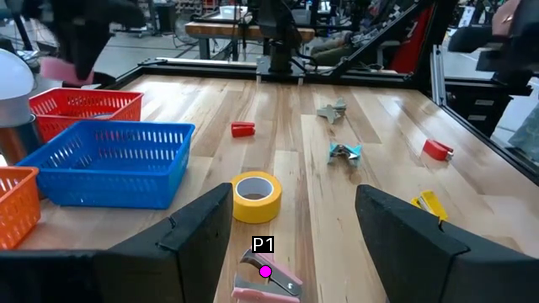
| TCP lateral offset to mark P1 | left by 15 millimetres |
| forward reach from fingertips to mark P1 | 87 millimetres |
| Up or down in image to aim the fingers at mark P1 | down |
